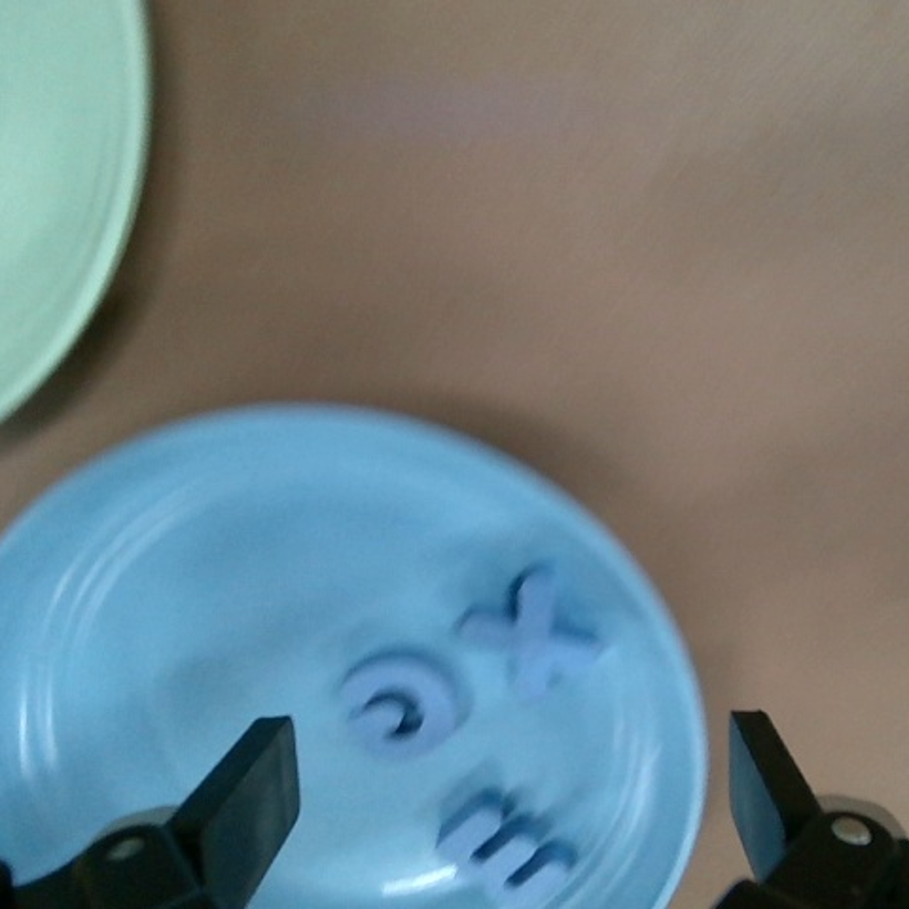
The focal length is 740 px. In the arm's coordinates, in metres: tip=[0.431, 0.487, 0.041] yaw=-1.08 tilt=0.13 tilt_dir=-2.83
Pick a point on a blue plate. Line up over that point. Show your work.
Blue plate: pixel (146, 625)
Spot straight below the gripper: (525, 656)
Gap right in the picture ≈ -0.101 m
Gap up in the picture ≈ 0.008 m
Picture right, in the arm's axes = (cos(yaw), sin(yaw)) = (cos(-1.08), sin(-1.08)) = (0.471, -0.882)
Picture up, in the arm's axes = (-sin(yaw), cos(yaw)) = (0.882, 0.471)
Move = gap right * picture right + gap up * picture up = -0.101 * (0.471, -0.882) + 0.008 * (0.882, 0.471) = (-0.041, 0.093) m
New position = tip + move = (0.431, 0.487) + (-0.041, 0.093) = (0.390, 0.580) m
Length of the move = sqrt((-0.041)^2 + 0.093^2) = 0.102 m
Lined up before the move (within 0.02 m)? 0.102 >= 0.02, so no
